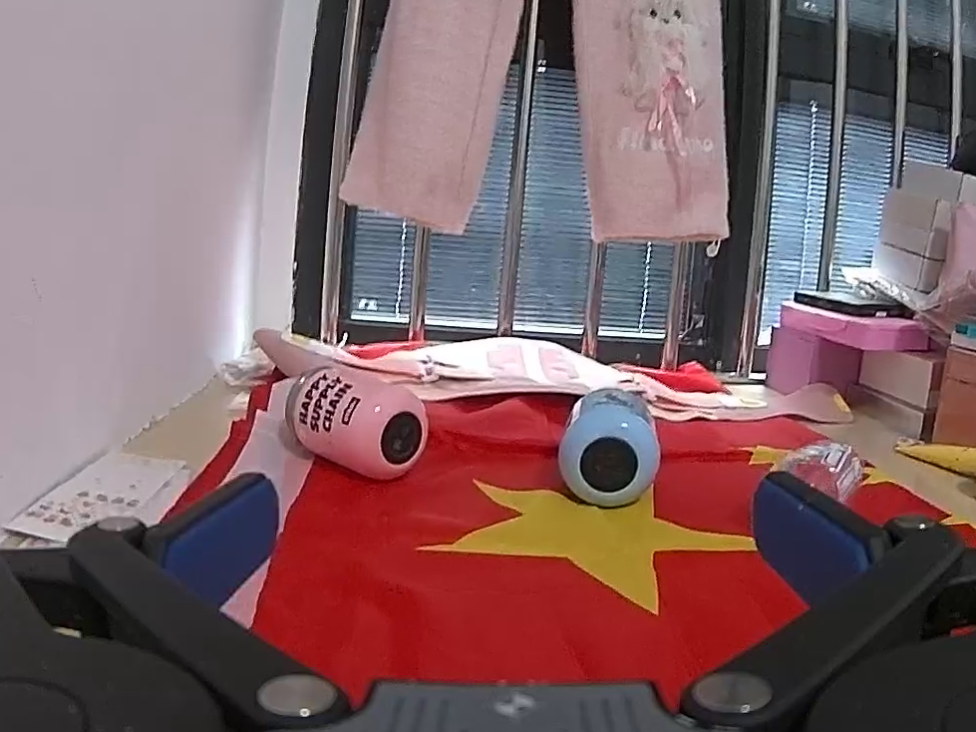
Set the gripper width for the light blue cylindrical cup @ (608, 451): how wide is it, in cm? Roughly is fine.
Answer: approx. 8 cm
Is it the light blue cylindrical cup @ (608, 451) or the red flag cloth @ (464, 568) that's farther from the camera?
Answer: the light blue cylindrical cup
How far do you reckon the red flag cloth @ (464, 568) is from the light blue cylindrical cup @ (608, 451), in cm? Roughly is fine.
Answer: approx. 17 cm
